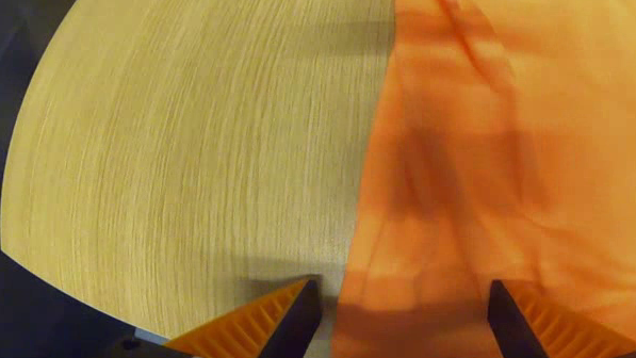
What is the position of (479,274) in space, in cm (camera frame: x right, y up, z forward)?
(6.9, -5.0, 13.4)

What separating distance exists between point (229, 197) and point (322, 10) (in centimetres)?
13.6

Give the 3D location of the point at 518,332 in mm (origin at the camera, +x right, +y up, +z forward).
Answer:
(66, -66, 95)

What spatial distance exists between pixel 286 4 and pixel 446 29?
10.7cm

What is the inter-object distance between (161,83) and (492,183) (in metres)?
0.214

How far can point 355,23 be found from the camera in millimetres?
178

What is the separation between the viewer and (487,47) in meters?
0.150

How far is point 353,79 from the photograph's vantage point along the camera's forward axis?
17.0 cm

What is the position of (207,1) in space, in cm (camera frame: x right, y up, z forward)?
(-9.5, 14.8, 22.1)

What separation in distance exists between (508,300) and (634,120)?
0.127 meters

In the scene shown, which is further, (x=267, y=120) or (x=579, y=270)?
(x=267, y=120)

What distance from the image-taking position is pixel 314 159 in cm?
16.5

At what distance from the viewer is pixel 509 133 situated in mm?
140

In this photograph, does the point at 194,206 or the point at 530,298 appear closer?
the point at 530,298

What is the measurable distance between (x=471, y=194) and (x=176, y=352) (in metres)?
0.137

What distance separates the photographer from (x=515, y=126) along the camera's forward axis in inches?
5.48

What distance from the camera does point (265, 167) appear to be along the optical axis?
171 mm

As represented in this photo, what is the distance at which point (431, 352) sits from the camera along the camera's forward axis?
13.4 centimetres

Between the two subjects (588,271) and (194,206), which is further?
(194,206)

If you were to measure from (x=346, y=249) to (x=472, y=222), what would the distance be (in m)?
0.058

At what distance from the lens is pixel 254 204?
168 mm
